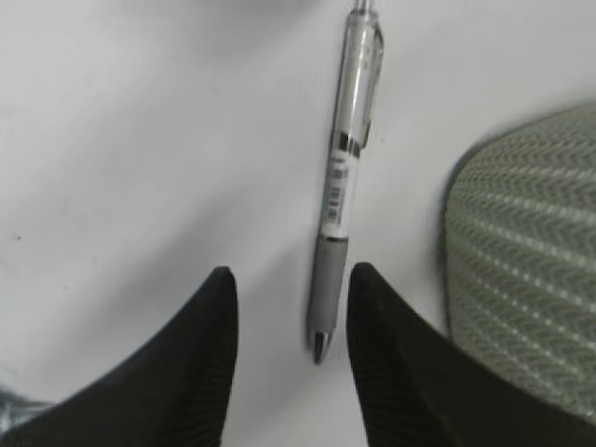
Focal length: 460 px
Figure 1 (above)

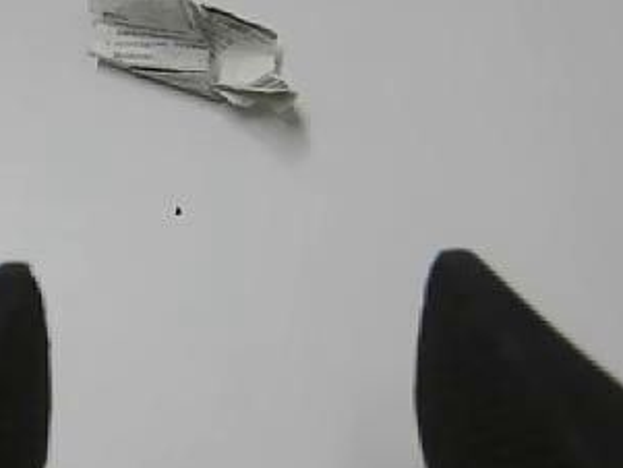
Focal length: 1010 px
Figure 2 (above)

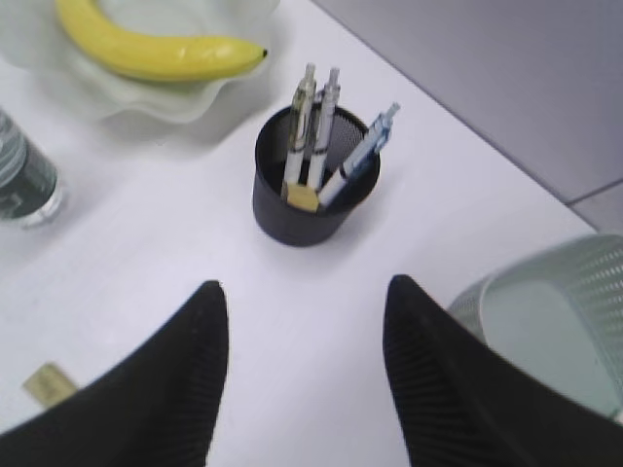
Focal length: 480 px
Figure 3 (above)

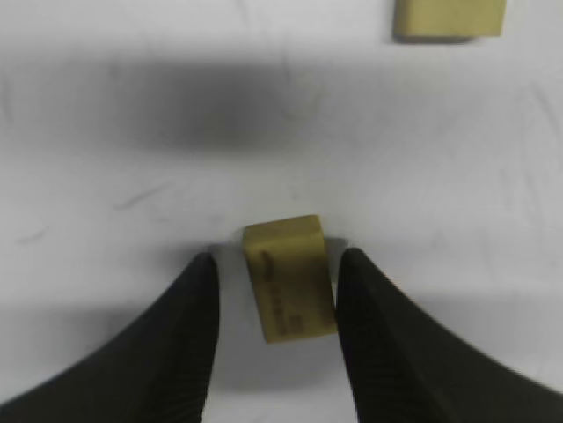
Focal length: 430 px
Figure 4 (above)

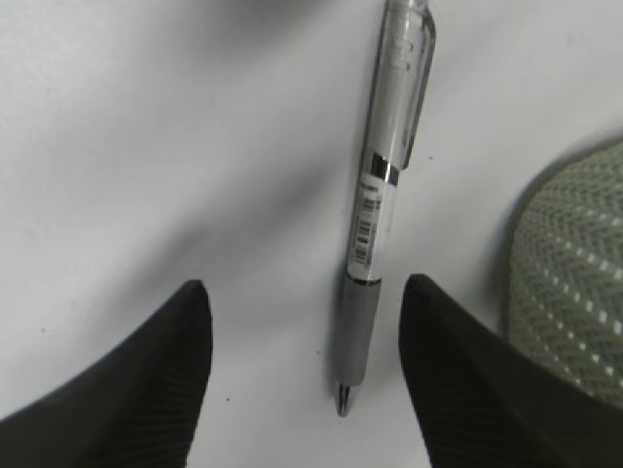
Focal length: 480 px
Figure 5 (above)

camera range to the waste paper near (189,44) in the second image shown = 0.378 meters
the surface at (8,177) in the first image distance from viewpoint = 0.141 meters
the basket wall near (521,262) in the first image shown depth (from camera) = 0.148 meters
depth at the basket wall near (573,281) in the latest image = 0.126 meters
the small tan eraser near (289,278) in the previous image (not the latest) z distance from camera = 0.112 meters
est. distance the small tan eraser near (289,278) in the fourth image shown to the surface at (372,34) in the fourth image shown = 0.062 meters
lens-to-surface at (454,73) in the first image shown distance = 0.188 meters
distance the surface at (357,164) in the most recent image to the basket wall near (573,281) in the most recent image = 0.066 meters
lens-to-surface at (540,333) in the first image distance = 0.140 meters
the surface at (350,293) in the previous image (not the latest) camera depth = 0.104 meters
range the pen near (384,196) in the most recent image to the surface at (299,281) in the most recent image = 0.038 meters
